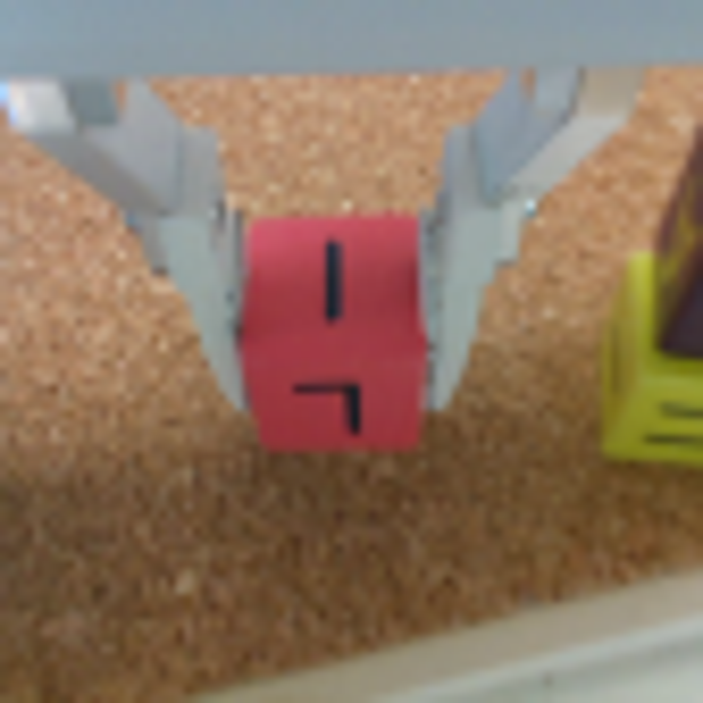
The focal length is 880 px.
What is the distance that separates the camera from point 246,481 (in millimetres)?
204

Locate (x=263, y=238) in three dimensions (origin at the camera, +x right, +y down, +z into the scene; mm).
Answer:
(-19, -23, 176)

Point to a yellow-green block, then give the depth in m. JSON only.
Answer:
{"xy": [656, 397], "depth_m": 0.179}

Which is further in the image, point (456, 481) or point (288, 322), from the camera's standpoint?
point (456, 481)

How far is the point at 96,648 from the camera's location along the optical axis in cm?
18.5

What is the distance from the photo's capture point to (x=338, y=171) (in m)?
0.256

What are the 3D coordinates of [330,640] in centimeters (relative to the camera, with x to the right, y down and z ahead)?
(-0.6, 6.1, 18.6)

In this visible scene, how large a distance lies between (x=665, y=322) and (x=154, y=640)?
0.402 feet

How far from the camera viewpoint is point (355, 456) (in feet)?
0.678

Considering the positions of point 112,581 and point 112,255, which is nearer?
point 112,581

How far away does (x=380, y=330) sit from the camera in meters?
0.168

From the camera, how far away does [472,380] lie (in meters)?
0.217

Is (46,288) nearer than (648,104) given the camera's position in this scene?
Yes

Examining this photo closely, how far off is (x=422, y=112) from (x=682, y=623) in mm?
160

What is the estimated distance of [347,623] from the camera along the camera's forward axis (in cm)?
18.7

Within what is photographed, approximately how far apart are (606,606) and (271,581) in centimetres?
7.7

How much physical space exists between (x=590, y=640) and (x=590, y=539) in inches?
1.10

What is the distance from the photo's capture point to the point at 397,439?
199 millimetres

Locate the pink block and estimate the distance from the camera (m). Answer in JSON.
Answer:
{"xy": [338, 338], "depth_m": 0.167}
